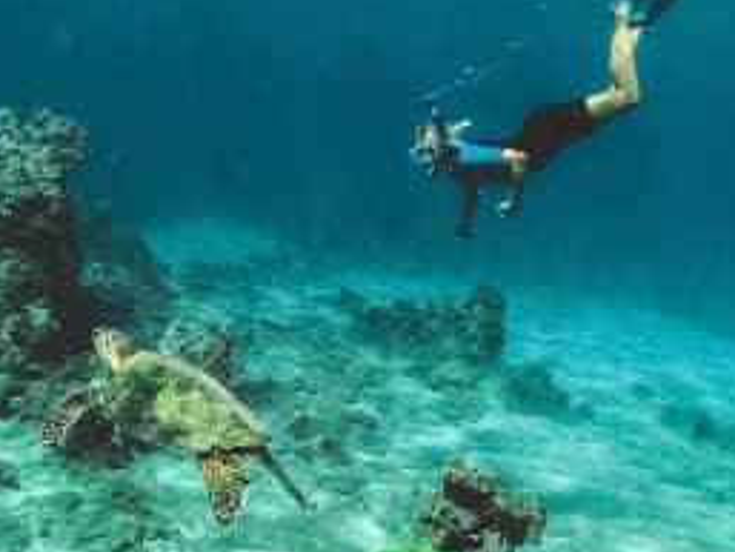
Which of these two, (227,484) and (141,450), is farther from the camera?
(141,450)

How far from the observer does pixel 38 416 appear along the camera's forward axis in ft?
40.2

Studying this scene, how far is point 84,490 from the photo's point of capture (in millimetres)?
10502

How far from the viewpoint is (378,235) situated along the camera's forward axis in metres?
36.7

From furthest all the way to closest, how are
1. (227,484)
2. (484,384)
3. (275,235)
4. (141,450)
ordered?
(275,235)
(484,384)
(141,450)
(227,484)

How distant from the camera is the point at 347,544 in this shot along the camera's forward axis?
416 inches

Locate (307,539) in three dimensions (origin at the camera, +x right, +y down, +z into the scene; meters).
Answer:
(-0.62, 2.76, 10.46)

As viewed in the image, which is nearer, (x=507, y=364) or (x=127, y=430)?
(x=127, y=430)

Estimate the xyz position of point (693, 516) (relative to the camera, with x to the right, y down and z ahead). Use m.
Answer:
(4.63, 3.39, 13.70)

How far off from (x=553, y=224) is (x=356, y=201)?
468 inches

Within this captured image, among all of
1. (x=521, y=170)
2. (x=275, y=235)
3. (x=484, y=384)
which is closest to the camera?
(x=521, y=170)

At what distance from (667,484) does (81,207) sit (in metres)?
15.2

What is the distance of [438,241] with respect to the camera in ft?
127

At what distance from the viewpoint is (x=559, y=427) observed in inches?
665

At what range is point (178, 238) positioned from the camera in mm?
30199

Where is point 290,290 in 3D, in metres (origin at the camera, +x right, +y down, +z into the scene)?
(-1.91, 0.33, 24.54)

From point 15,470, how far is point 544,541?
610 cm

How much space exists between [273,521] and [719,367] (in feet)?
66.0

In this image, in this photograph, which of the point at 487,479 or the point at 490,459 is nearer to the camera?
the point at 487,479

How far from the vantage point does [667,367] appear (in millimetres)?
25676

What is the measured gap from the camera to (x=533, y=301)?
3110 centimetres

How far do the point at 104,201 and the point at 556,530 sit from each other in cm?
1498

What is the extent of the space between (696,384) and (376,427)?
12.6 m
